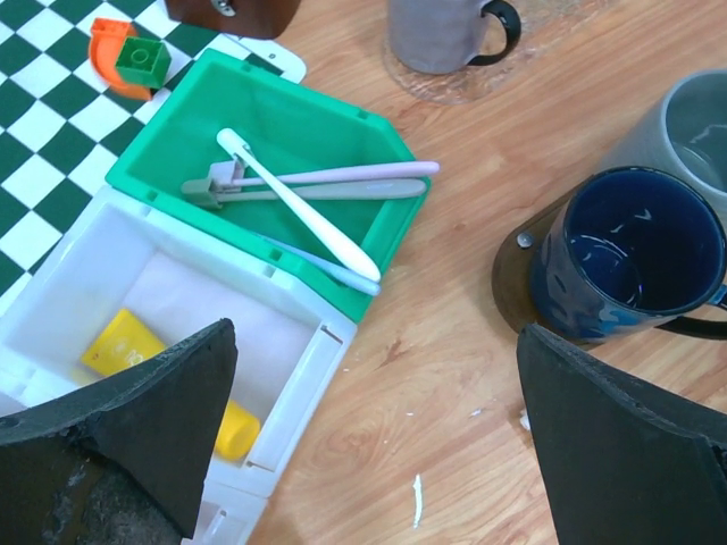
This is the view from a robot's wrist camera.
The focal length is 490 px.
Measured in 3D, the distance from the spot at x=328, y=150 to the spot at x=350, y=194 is 4.7 centimeters.
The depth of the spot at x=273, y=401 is 34.3 centimeters.
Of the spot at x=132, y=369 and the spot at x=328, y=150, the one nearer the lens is the spot at x=132, y=369.
